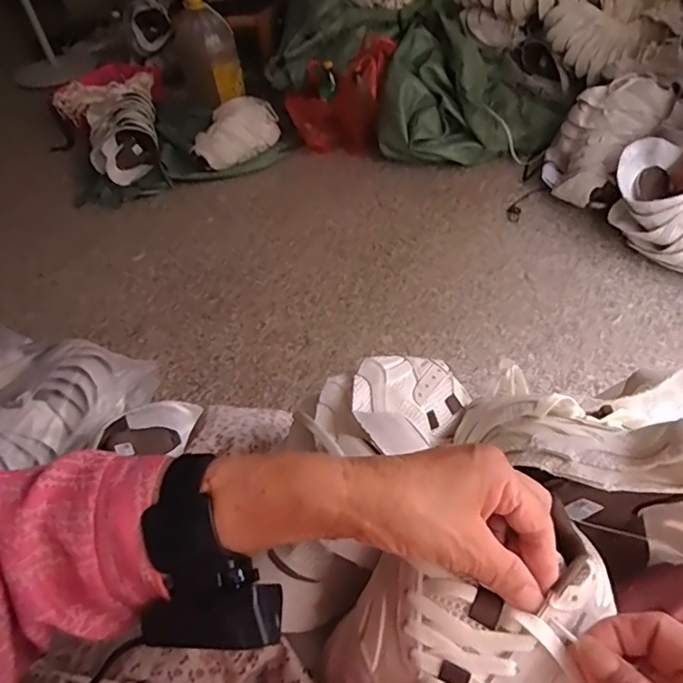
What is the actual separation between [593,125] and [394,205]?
521 millimetres

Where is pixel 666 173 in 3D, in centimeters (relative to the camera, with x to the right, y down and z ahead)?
(72.3, -37.3, 118.9)

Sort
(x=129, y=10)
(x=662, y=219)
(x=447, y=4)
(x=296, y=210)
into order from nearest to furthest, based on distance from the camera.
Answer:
(x=662, y=219) → (x=296, y=210) → (x=447, y=4) → (x=129, y=10)

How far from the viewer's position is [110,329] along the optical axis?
1.211m

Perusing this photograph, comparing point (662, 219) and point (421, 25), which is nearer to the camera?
point (662, 219)

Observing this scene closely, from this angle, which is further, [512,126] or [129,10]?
[129,10]

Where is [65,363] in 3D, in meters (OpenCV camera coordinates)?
(-0.479, 0.039, 0.954)

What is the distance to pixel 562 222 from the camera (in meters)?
1.347

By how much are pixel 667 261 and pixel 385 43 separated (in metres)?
0.991

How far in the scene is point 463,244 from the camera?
1.315 metres

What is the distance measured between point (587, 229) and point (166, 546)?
130.7cm

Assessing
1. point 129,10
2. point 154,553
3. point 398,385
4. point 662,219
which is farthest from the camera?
point 129,10

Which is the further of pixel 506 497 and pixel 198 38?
pixel 198 38

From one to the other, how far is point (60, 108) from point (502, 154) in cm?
133.6

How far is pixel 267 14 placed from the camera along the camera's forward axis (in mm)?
1828

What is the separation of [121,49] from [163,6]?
0.295 metres

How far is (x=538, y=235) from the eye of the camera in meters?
1.326

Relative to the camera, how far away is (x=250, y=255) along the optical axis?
135.9cm

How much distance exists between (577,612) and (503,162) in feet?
4.867

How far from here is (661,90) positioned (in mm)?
1243

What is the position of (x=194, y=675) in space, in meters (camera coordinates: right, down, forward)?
(-0.098, 0.223, 0.365)

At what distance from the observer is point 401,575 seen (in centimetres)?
31.9

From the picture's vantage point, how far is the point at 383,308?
1201 millimetres
